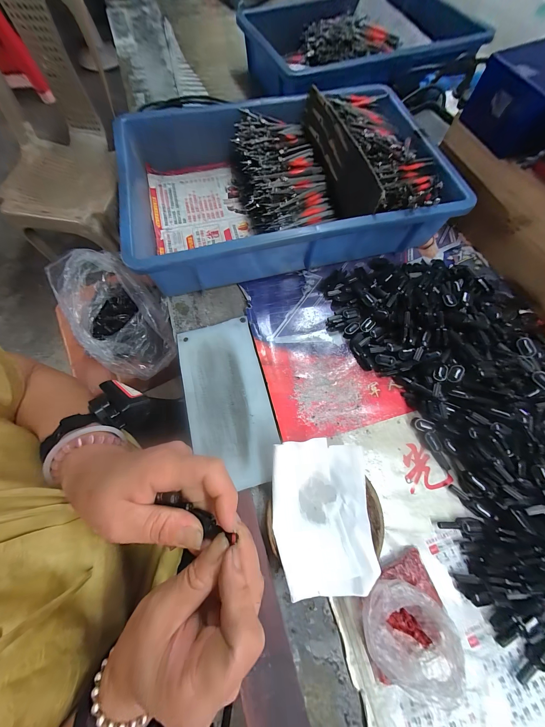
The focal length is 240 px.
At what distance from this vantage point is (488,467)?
241 mm

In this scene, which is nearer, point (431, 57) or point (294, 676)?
point (294, 676)

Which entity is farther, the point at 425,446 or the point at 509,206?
the point at 509,206

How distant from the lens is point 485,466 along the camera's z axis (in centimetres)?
24.2

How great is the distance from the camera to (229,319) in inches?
12.74

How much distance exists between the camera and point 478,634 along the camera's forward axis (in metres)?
0.221

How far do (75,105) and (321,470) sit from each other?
52.42 inches

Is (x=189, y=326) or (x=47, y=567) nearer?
(x=47, y=567)

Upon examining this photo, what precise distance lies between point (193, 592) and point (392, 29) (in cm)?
99.4

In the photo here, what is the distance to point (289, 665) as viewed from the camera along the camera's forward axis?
0.211 meters

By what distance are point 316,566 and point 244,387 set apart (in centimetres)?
18.5

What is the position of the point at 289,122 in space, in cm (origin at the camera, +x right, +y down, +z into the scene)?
(2.8, -39.7, 39.9)

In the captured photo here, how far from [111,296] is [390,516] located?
602 mm

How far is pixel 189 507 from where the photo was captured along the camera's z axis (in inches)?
6.75

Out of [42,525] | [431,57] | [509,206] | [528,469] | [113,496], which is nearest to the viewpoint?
[113,496]

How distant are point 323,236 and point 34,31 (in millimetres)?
1157

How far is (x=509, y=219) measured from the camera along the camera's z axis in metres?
0.334

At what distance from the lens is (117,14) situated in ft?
2.226

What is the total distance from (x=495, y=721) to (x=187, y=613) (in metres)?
0.281

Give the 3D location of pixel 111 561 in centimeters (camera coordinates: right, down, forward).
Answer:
(-15.5, 19.0, 23.3)

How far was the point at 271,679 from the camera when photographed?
0.208m

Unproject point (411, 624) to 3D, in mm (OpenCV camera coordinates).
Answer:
(124, 233, 216)

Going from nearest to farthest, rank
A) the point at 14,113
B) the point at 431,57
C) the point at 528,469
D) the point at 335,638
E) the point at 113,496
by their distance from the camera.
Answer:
the point at 113,496, the point at 335,638, the point at 528,469, the point at 431,57, the point at 14,113
